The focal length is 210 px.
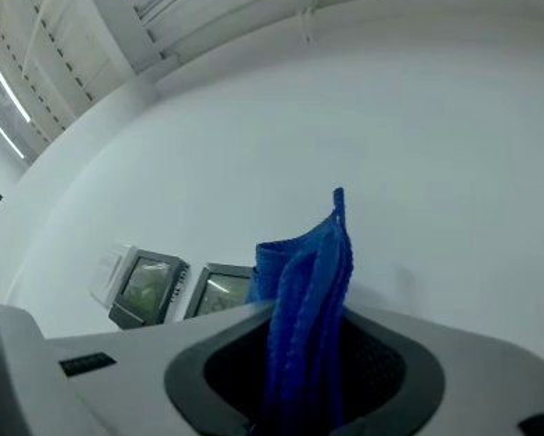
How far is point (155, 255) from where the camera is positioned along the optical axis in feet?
0.731

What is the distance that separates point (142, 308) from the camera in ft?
0.609

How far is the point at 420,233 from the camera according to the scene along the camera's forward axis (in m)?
0.115

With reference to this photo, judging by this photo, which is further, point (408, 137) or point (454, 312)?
point (408, 137)

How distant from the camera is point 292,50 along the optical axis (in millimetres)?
665

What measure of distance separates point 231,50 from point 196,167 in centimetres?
103.9

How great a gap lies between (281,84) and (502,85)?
0.438 m

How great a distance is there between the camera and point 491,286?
74 mm

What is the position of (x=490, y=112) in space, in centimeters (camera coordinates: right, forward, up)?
(22.8, 13.1, 11.2)

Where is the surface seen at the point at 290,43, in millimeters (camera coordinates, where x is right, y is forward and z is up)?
(47, 795, 804)

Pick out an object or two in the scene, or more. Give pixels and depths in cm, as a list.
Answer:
- blue cloth (308,308): 8.2 cm

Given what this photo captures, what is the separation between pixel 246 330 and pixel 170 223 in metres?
0.234

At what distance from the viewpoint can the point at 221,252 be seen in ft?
0.644

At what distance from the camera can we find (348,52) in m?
0.435

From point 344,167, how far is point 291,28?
988 mm

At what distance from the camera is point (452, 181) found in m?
0.120

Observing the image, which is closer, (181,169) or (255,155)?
(255,155)
